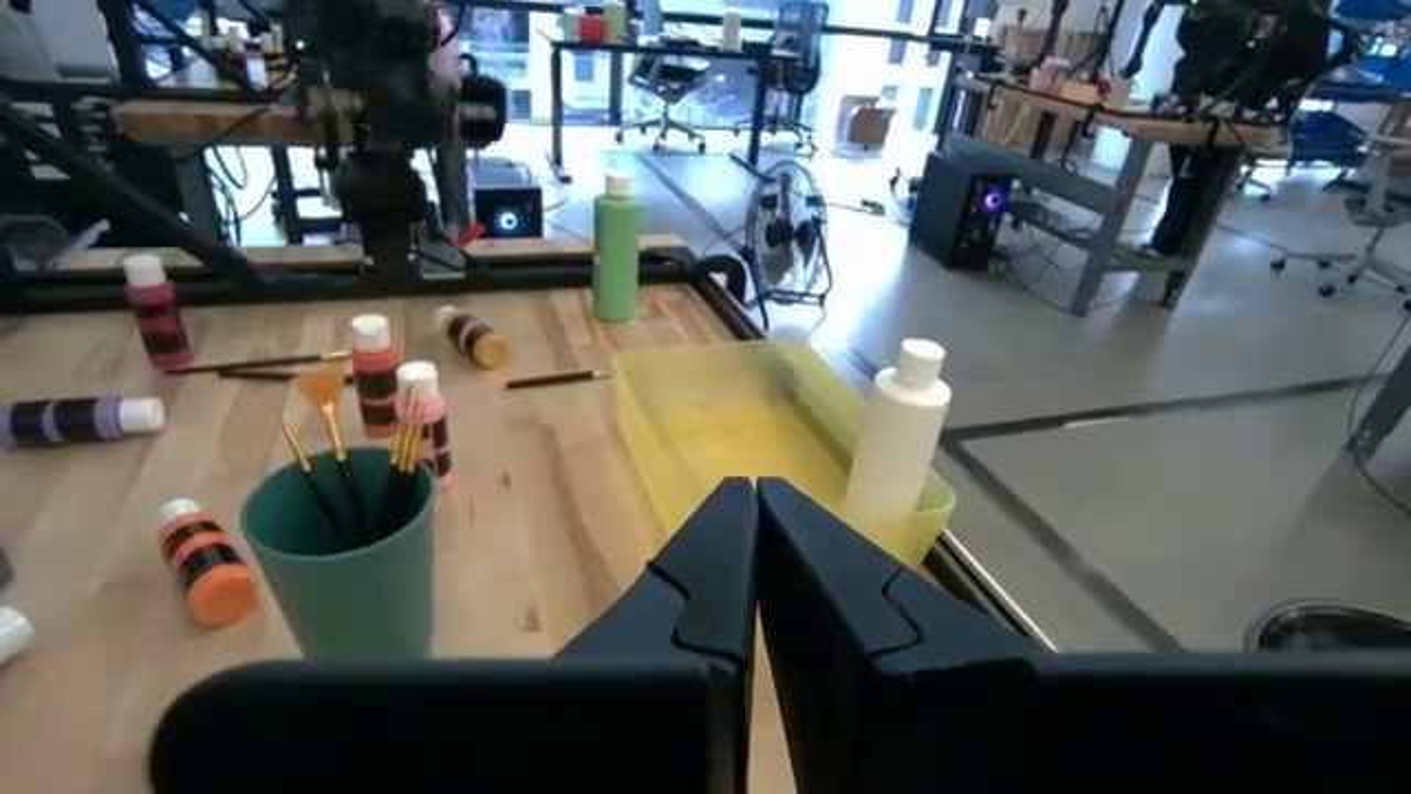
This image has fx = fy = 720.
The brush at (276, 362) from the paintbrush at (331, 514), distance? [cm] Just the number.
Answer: 38
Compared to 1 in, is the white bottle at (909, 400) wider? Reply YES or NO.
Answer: YES
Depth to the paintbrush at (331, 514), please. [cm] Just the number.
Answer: 37
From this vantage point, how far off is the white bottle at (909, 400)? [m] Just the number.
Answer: 0.45
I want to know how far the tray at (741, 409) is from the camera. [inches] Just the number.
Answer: 27
